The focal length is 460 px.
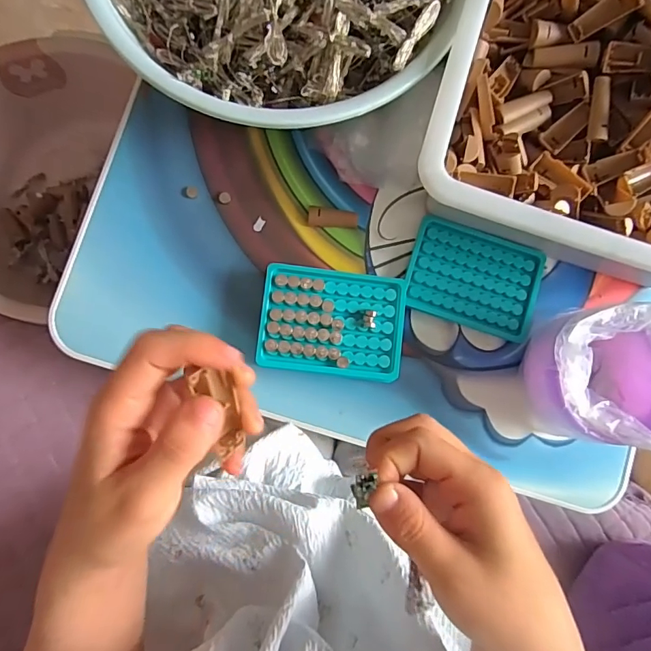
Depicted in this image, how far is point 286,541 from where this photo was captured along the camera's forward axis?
0.370 metres

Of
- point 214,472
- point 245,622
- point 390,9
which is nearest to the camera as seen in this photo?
point 245,622

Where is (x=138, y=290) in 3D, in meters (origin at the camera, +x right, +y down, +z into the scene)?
(-0.184, -0.035, 0.454)

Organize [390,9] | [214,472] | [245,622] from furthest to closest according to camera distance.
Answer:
[214,472]
[390,9]
[245,622]

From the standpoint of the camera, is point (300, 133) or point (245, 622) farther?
point (300, 133)

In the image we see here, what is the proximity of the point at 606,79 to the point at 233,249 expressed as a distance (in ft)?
1.160

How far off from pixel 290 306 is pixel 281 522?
184 mm

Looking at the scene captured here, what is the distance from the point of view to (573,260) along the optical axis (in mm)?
468

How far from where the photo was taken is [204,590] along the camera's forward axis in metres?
0.366

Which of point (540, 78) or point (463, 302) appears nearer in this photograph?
point (540, 78)

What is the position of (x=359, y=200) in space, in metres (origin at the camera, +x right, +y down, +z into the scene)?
(0.035, -0.128, 0.467)

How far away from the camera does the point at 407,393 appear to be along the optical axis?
46.0 cm

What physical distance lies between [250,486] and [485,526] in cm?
26.7

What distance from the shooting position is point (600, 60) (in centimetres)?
36.7

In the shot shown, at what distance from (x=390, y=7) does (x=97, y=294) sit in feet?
1.181

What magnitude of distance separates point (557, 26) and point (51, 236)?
0.630m

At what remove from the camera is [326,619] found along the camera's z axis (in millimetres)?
338

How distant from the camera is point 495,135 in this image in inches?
14.77

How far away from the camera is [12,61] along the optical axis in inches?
21.09

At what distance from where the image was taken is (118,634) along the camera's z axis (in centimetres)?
25.2

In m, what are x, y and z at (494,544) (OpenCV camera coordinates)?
(0.070, 0.091, 0.190)

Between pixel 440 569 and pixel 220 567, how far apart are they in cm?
23.4
